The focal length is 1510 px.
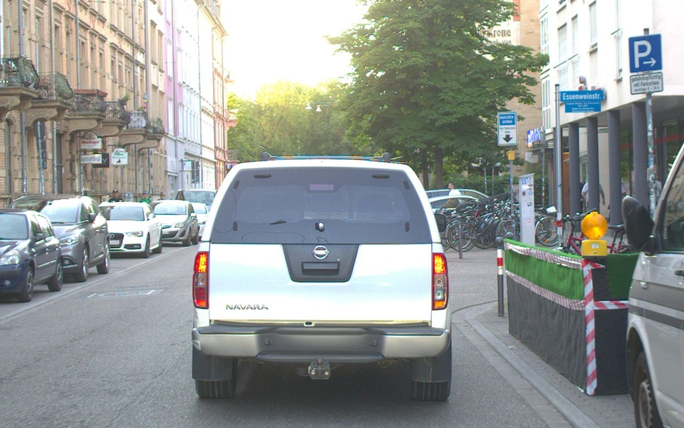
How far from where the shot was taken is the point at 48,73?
4218cm

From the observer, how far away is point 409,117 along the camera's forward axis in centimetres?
5382

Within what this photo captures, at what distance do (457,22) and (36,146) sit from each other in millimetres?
16460

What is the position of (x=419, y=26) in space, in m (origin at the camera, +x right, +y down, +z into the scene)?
(2.68, -6.40, 52.19)

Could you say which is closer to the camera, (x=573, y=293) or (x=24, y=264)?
(x=573, y=293)

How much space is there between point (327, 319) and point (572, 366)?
365 cm

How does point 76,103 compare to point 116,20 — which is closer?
point 76,103

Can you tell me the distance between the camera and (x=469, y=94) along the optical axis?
174 feet

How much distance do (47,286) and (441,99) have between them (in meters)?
31.7

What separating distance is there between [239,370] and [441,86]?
44.3 m

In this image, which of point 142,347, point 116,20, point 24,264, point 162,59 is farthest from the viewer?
point 162,59

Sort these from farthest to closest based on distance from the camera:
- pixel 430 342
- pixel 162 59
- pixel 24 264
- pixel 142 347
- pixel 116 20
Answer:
pixel 162 59 > pixel 116 20 > pixel 24 264 > pixel 142 347 > pixel 430 342

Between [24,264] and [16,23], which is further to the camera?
[16,23]

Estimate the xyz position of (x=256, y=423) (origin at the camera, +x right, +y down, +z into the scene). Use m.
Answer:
(-0.58, 1.39, 10.16)

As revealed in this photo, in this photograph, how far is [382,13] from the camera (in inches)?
2122

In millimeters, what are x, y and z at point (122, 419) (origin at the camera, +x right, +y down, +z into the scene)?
(-1494, 1389, 10335)

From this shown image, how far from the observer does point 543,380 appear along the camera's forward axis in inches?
494

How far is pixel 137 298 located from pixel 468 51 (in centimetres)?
3491

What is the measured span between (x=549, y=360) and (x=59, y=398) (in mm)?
4701

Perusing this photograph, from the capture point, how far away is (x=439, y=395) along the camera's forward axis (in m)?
10.7

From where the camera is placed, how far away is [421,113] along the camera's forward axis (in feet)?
178

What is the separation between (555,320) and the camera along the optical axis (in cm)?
1360

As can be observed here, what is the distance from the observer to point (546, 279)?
46.4 feet
